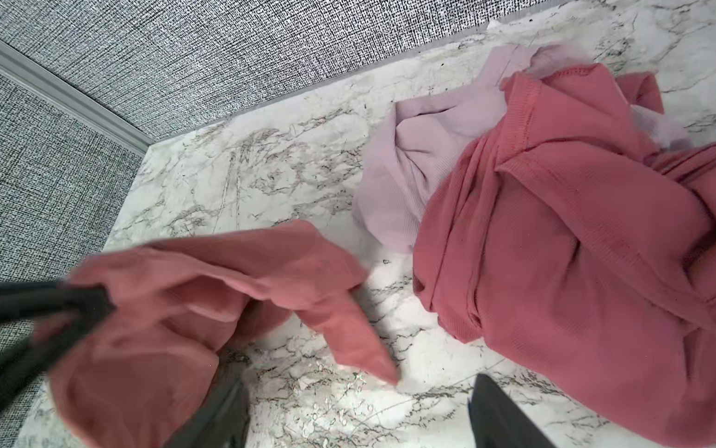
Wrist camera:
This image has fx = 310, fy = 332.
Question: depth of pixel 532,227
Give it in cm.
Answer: 21.3 cm

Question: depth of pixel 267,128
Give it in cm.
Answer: 52.5 cm

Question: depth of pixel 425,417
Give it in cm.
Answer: 25.9 cm

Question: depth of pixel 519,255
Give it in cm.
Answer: 21.5 cm

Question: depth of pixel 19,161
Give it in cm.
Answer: 59.9 cm

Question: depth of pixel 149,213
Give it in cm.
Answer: 62.2 cm

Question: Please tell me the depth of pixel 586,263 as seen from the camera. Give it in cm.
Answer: 19.6 cm

